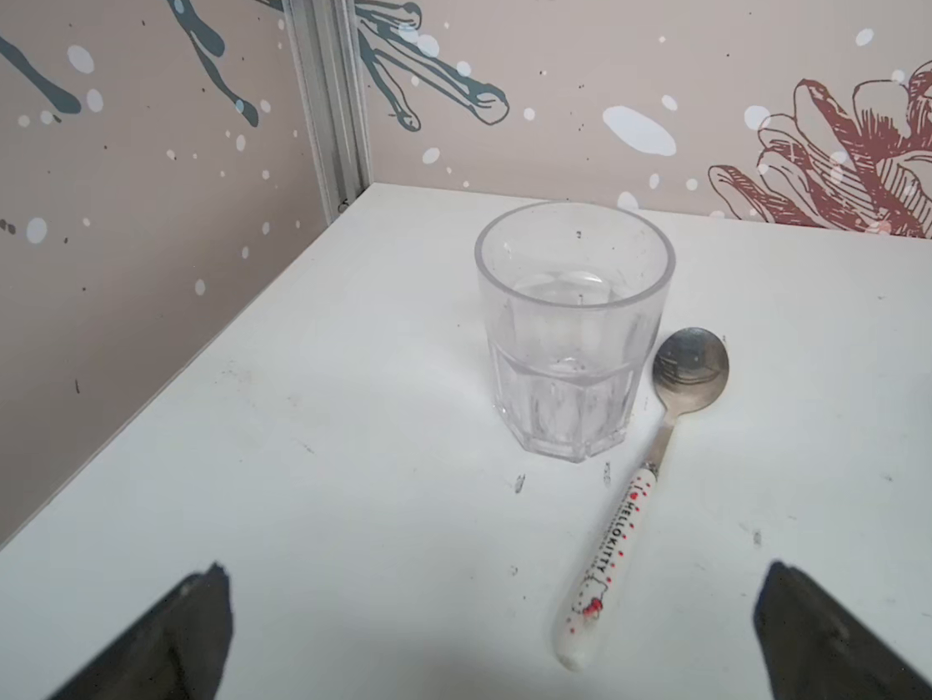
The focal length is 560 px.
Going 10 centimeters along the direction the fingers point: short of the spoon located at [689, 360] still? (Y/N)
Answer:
Y
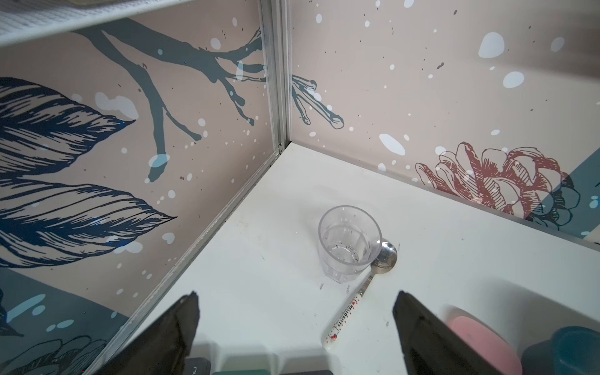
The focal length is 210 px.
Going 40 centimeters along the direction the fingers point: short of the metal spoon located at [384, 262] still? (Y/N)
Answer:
N
